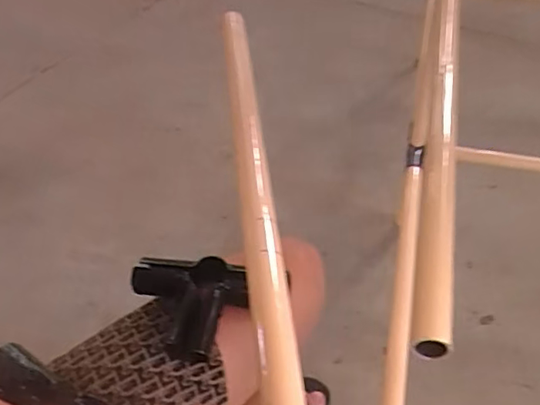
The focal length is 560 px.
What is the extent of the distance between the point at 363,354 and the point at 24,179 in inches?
39.03

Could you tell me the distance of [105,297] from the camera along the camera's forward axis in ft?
3.791

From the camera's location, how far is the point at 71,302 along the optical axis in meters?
1.156

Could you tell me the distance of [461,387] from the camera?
2.968 ft

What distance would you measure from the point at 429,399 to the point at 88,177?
1.085m

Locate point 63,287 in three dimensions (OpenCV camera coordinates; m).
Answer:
(-0.431, 0.178, 1.185)

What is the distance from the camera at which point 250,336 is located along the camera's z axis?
0.481m

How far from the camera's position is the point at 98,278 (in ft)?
3.857

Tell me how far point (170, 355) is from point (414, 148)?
76.0cm

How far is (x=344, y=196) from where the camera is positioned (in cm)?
118.6

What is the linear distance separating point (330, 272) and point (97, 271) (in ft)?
1.606

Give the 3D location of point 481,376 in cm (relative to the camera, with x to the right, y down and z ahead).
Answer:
(35.3, 28.9, 92.4)

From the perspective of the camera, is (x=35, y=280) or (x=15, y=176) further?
(x=15, y=176)

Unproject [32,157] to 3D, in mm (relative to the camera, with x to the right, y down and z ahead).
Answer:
(-623, -118, 1493)

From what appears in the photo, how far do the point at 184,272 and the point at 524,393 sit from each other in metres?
0.705

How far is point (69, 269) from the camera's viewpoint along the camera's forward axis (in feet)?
3.960

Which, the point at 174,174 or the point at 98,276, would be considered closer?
the point at 98,276

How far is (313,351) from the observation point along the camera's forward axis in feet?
3.289

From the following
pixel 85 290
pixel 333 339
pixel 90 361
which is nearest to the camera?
pixel 90 361

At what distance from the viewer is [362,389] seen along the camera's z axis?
93.4cm

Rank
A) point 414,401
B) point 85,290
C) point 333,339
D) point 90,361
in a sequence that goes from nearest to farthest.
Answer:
point 90,361
point 414,401
point 333,339
point 85,290

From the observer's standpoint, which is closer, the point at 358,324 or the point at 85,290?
the point at 358,324

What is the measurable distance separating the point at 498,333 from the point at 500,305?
2.50 inches
